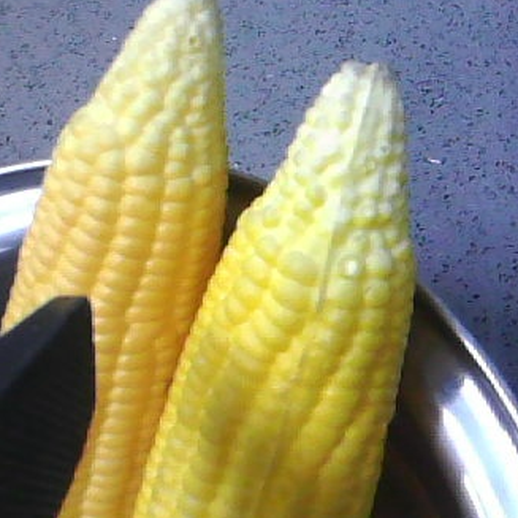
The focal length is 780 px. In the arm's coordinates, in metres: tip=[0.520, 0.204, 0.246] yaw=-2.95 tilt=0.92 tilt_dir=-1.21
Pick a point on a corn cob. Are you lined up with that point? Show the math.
Corn cob: pixel (125, 232)
Going straight down, the gripper lands at: (366, 413)
Gap right in the picture ~ -0.048 m
Gap up in the picture ~ 0.036 m
Picture right, in the arm's axes = (cos(yaw), sin(yaw)) = (cos(-2.95), sin(-2.95)) = (-0.982, -0.190)
Picture up, in the arm's axes = (-sin(yaw), cos(yaw)) = (0.190, -0.982)
Move = gap right * picture right + gap up * picture up = -0.048 * (-0.982, -0.190) + 0.036 * (0.190, -0.982) = (0.054, -0.026) m
New position = tip + move = (0.520, 0.204) + (0.054, -0.026) = (0.574, 0.178) m
Distance to move = sqrt(0.054**2 + (-0.026)**2) = 0.060 m
Lined up (within 0.02 m)? 0.060 >= 0.02, so no
